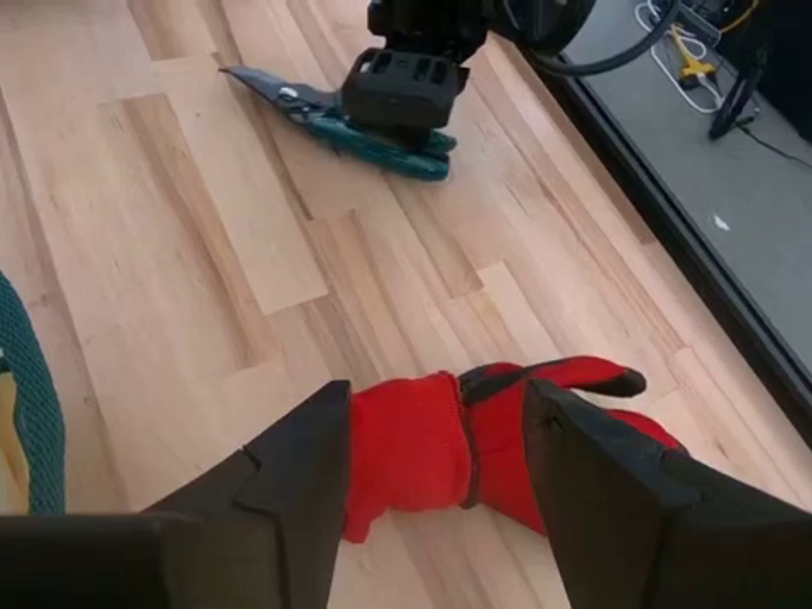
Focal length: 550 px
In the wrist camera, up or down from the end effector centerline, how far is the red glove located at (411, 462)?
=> Around 9.8 cm down, I think.
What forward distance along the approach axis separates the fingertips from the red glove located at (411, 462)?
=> Around 11.4 cm forward.
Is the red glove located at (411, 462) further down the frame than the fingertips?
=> Yes.
